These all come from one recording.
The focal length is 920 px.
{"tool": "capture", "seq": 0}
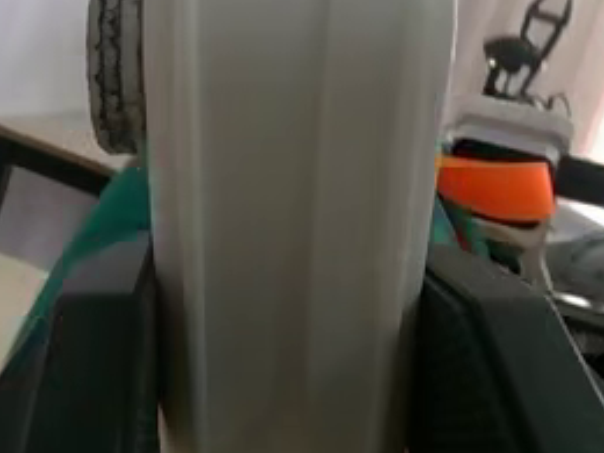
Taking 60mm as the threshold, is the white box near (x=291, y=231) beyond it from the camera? Yes
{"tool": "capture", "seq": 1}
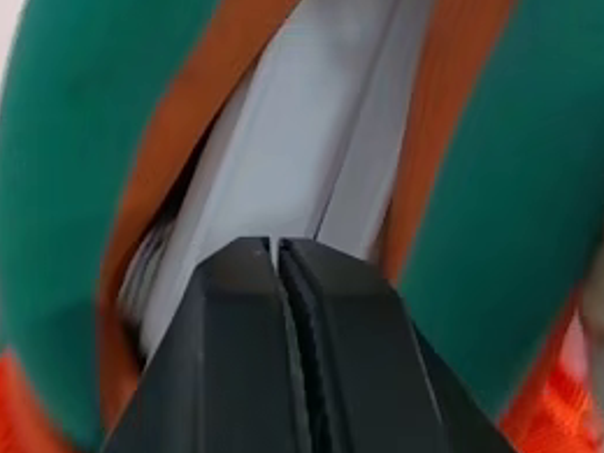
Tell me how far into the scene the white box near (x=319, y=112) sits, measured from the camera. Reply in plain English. From the lens, the white box near (x=319, y=112) is about 103mm away.
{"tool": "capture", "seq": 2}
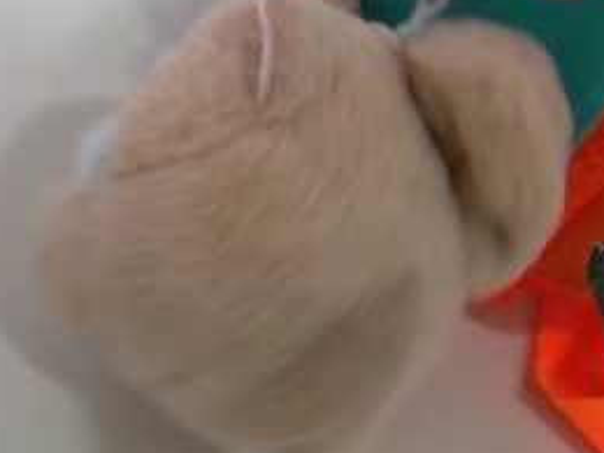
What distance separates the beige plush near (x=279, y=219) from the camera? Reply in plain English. The scene depth at the beige plush near (x=279, y=219) is 121mm.
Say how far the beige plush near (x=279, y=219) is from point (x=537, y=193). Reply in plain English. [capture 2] The real-world distance between the beige plush near (x=279, y=219) and point (x=537, y=193) is approximately 38mm.
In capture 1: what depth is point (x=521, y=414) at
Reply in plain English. Point (x=521, y=414) appears at a camera distance of 116mm.
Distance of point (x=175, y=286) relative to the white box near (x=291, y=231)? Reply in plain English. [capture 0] The direct distance between the white box near (x=291, y=231) and point (x=175, y=286) works out to 12mm.
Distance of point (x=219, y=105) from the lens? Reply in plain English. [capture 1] Point (x=219, y=105) lies at roughly 99mm from the camera.
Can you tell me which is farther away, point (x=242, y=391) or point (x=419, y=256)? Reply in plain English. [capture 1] Measured from the camera, the farther of point (x=242, y=391) and point (x=419, y=256) is point (x=419, y=256).
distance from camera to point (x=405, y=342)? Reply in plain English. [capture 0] Point (x=405, y=342) lies at roughly 86mm from the camera.
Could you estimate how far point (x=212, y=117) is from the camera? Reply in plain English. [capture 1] Measured from the camera, point (x=212, y=117) is 100mm away.
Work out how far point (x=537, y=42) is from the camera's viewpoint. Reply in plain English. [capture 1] The distance from the camera to point (x=537, y=42) is 95mm.
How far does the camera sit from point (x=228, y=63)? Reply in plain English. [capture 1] The camera is separated from point (x=228, y=63) by 97mm.
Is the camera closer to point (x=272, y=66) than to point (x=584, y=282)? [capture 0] Yes
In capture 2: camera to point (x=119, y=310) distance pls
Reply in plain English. The camera sees point (x=119, y=310) at a depth of 115mm.
